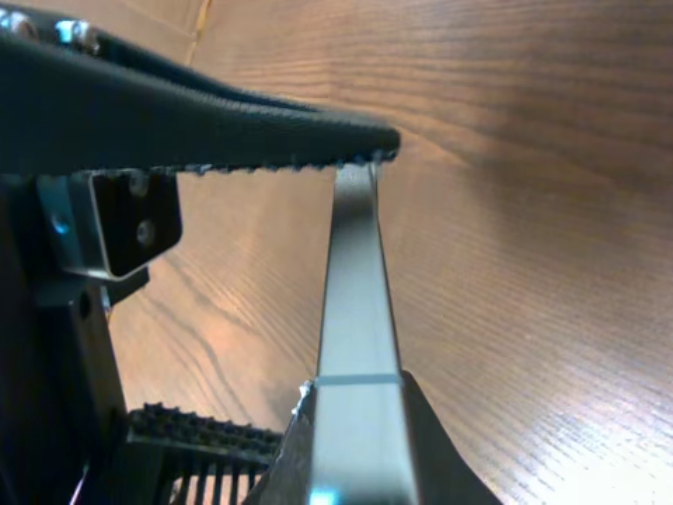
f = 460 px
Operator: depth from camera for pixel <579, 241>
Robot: I'd estimate 22 centimeters.
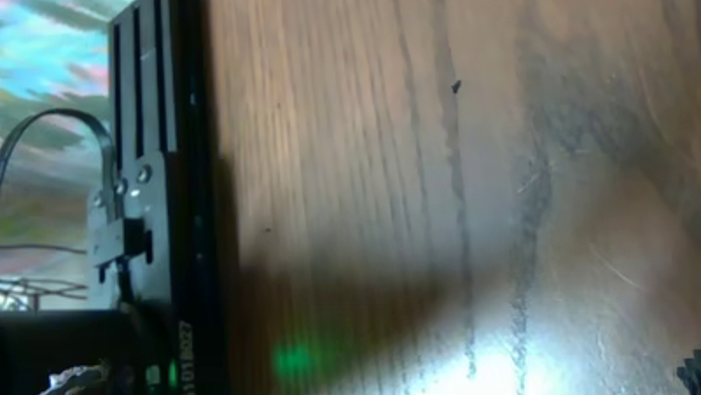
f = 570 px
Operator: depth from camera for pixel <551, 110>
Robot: I'd estimate 18 centimeters.
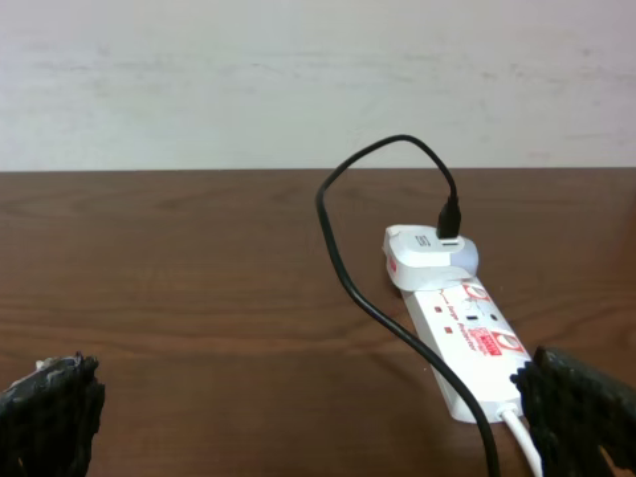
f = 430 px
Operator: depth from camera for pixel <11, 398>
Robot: I'd estimate 7 centimeters.
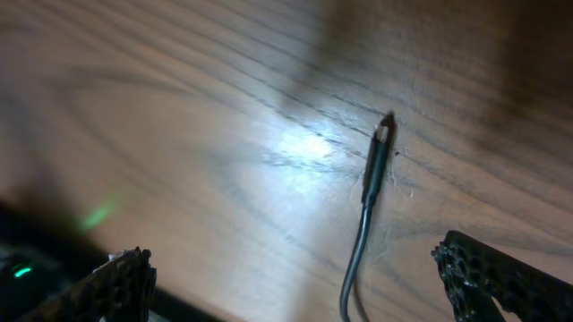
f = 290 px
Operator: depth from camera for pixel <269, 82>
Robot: I'd estimate 13 centimeters.
